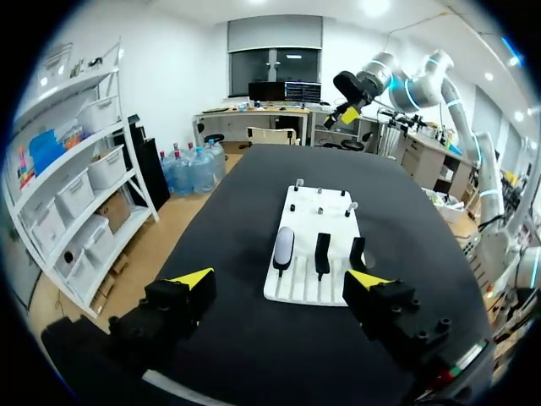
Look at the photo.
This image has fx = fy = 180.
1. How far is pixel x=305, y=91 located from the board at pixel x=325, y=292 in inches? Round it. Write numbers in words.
One hundred eight inches.
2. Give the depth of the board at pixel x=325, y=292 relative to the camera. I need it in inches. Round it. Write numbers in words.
Nine inches.
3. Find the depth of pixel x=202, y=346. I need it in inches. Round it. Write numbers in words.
Six inches.
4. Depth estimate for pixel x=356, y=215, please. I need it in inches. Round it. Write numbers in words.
Fifteen inches.
